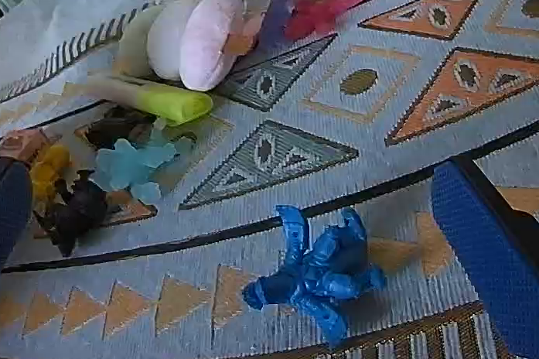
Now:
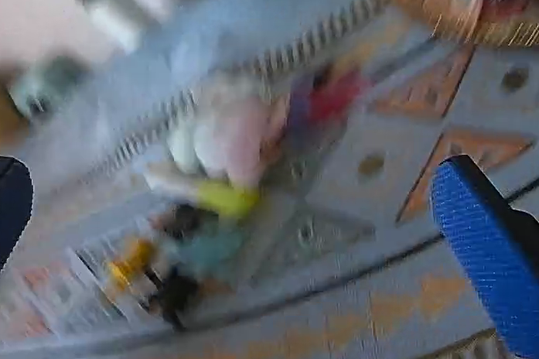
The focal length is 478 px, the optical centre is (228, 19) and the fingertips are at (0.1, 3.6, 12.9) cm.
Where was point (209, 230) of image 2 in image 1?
[140, 140]
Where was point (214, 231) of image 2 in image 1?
[146, 142]
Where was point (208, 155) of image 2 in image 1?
[161, 54]
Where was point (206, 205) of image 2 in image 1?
[143, 106]
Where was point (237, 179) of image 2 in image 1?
[191, 81]
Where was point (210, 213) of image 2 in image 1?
[146, 118]
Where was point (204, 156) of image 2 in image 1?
[156, 56]
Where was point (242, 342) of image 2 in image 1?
[157, 281]
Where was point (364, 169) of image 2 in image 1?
[349, 86]
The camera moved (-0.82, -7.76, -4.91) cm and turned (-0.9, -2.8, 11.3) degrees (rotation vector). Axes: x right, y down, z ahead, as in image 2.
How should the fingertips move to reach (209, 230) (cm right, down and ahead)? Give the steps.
In image 1: (140, 140)
Lens distortion: too large to triangulate
Depth ≈ 30.7 cm
Right of the camera ≈ -1.3 cm
Down from the camera ≈ 14.5 cm
From the fingertips = (right, down, depth) - fingertips = (-1.3, 14.5, 30.7) - (0.1, 3.6, 12.9) = (-1.4, 10.9, 17.8) cm
Between the fingers? no
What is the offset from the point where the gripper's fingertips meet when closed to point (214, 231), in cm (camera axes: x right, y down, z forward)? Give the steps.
In image 1: (146, 142)
Lens distortion: too large to triangulate
Depth ≈ 30.3 cm
Right of the camera ≈ -1.0 cm
Down from the camera ≈ 14.5 cm
From the fingertips = (right, down, depth) - fingertips = (-1.0, 14.5, 30.3) - (0.1, 3.6, 12.9) = (-1.1, 10.9, 17.4) cm
Between the fingers? no
